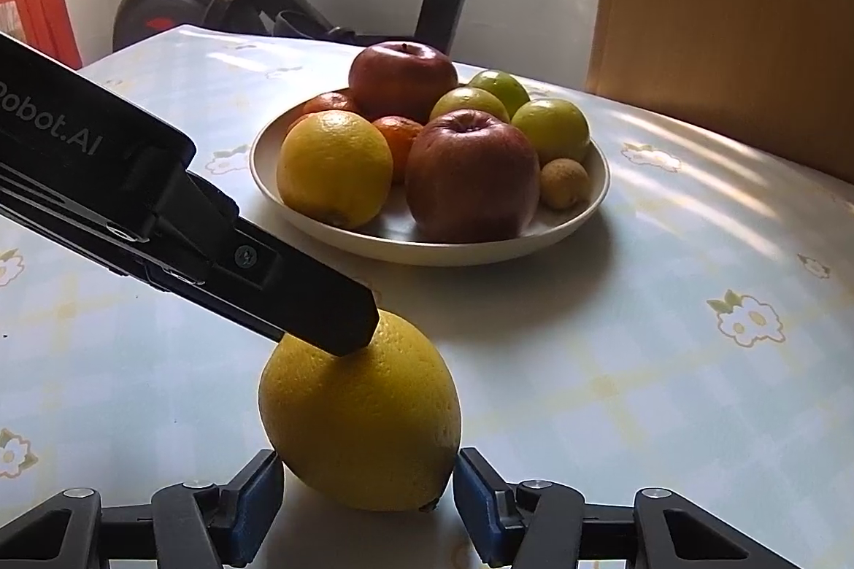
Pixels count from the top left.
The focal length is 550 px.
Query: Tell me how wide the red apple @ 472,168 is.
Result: 0.060m
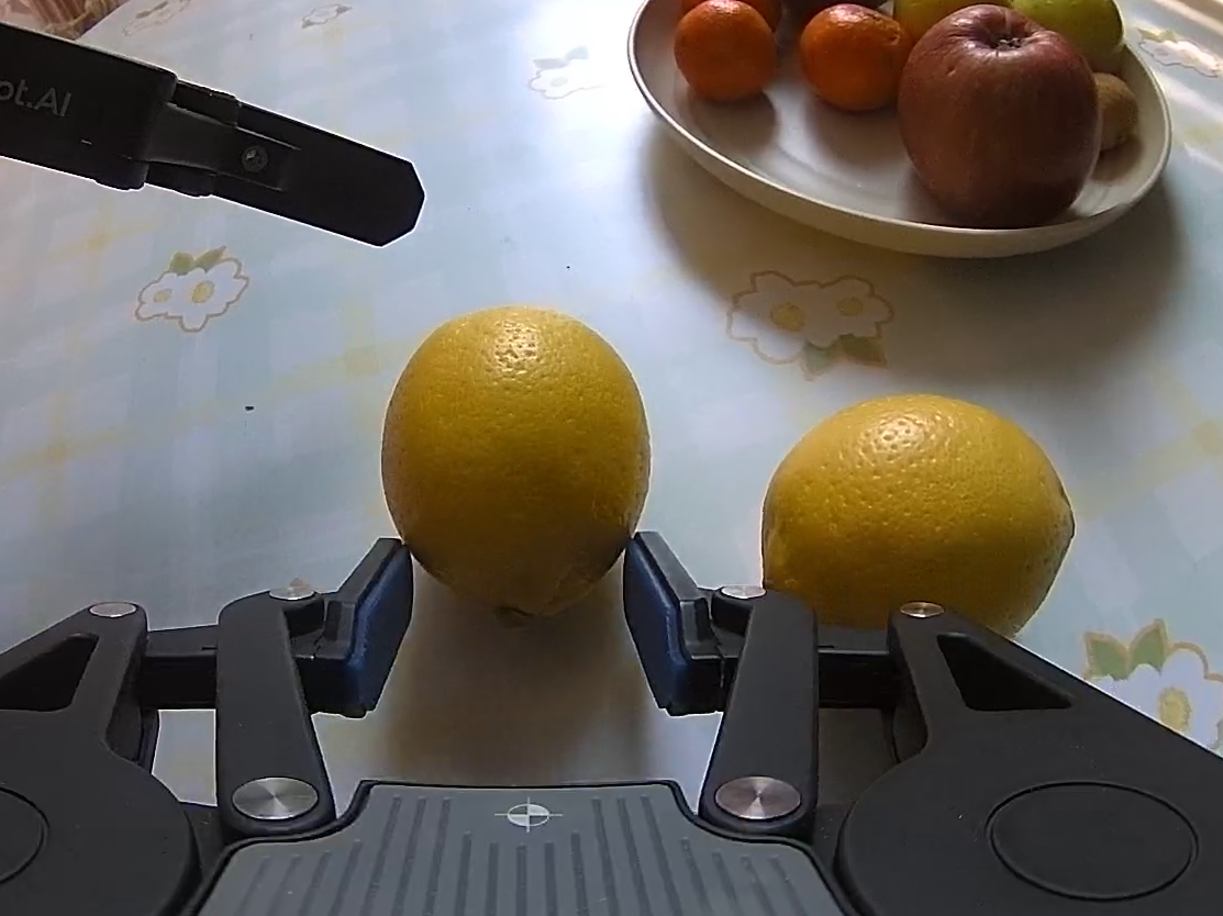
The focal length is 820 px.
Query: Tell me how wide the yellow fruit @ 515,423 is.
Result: 0.045m
